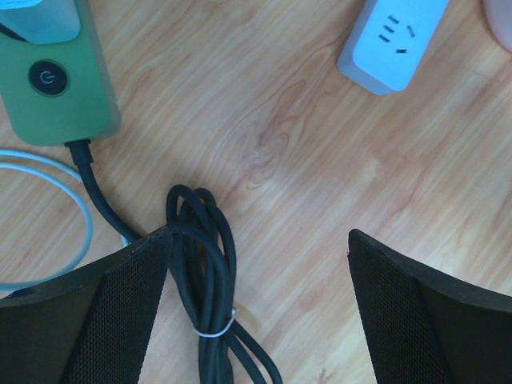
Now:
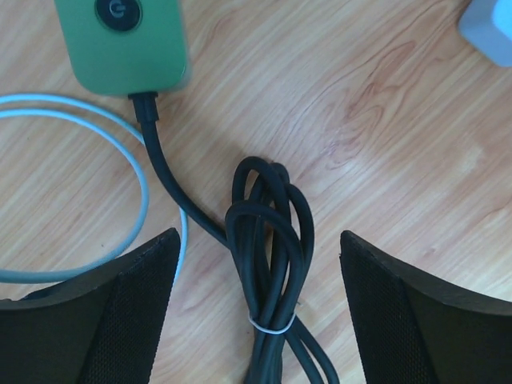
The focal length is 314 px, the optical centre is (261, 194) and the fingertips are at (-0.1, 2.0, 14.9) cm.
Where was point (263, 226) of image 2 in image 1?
[195, 241]
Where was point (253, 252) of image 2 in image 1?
[187, 265]
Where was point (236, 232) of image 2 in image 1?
[170, 249]
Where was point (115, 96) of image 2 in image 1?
[54, 145]
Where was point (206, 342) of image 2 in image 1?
[159, 359]
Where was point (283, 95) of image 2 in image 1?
[202, 132]
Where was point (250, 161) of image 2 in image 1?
[177, 189]
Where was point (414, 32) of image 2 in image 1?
[303, 73]
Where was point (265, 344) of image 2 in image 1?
[207, 348]
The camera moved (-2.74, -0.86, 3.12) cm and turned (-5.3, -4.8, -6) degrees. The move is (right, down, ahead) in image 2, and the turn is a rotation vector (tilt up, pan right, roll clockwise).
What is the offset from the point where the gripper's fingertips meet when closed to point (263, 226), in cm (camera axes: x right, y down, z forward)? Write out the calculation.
In image 1: (195, 241)
Lens distortion: small
Without the rotation = (195, 241) rotated by (5.3, 4.8, 6) degrees = (220, 206)
Disparity in x = 220 − 263 = -43 px
Pixels from centre = 220 − 261 = -41 px
Depth = (focal length × move right − pixels from centre × move ahead) ÷ disparity = (314 × (-2.74) − (-41) × 3.12) ÷ (-43) = (-860.36 − (-127.92)) ÷ (-43) = -732.44 ÷ (-43) = 17.0 cm
Right of the camera = (x − centre x) × depth ÷ focal length = (263 − 261) × 17.0 ÷ 314 = 0.1 cm
Down from the camera = (y − centre y) × depth ÷ focal length = (226 − 194) × 17.0 ÷ 314 = 1.7 cm
Offset = (right, down, depth) − fingertips = (0.1, 1.7, 17.0) − (-0.1, 2.0, 14.9) = (0.2, -0.3, 2.1) cm
Would closing now pinch that exact spot? no
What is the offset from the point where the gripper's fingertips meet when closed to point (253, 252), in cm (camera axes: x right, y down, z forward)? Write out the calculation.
In image 1: (187, 265)
Lens distortion: small
Without the rotation = (187, 265) rotated by (5.3, 4.8, 6) degrees = (210, 228)
Disparity in x = 210 − 253 = -43 px
Pixels from centre = 210 − 261 = -51 px
Depth = (focal length × move right − pixels from centre × move ahead) ÷ disparity = (314 × (-2.74) − (-51) × 3.12) ÷ (-43) = (-860.36 − (-159.12)) ÷ (-43) = -701.24 ÷ (-43) = 16.3 cm
Right of the camera = (x − centre x) × depth ÷ focal length = (253 − 261) × 16.3 ÷ 314 = -0.4 cm
Down from the camera = (y − centre y) × depth ÷ focal length = (252 − 194) × 16.3 ÷ 314 = 3.0 cm
Offset = (right, down, depth) − fingertips = (-0.4, 3.0, 16.3) − (-0.1, 2.0, 14.9) = (-0.3, 1.0, 1.4) cm
Would closing now pinch that exact spot? maybe
